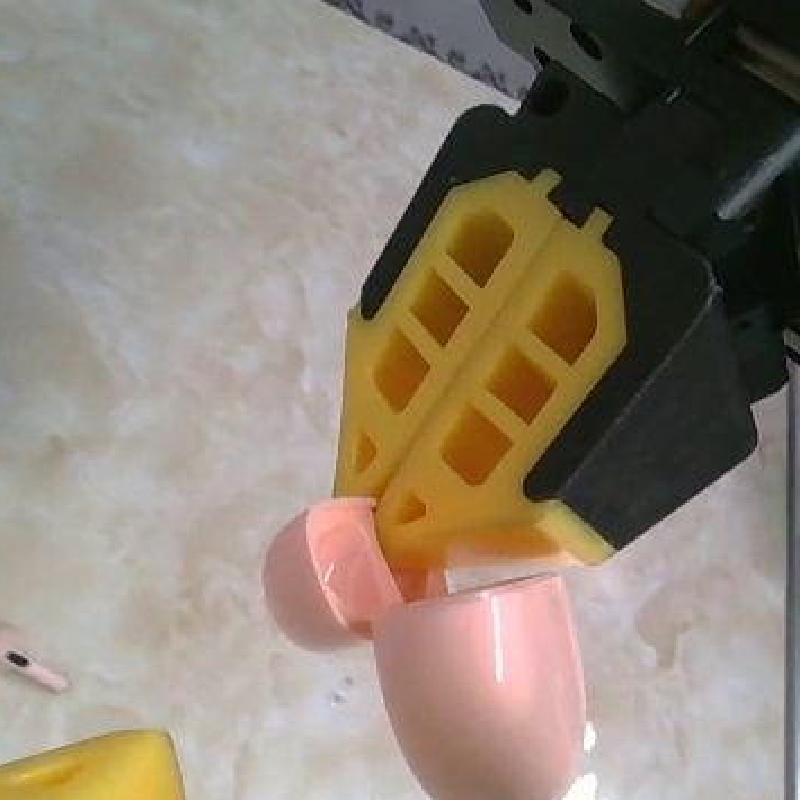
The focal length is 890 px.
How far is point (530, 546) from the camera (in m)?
0.132
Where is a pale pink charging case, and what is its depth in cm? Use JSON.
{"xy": [478, 665], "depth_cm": 10.7}
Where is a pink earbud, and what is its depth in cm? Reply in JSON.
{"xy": [3, 647], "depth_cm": 31.1}
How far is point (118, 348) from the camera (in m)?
0.398
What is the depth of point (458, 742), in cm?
10.7
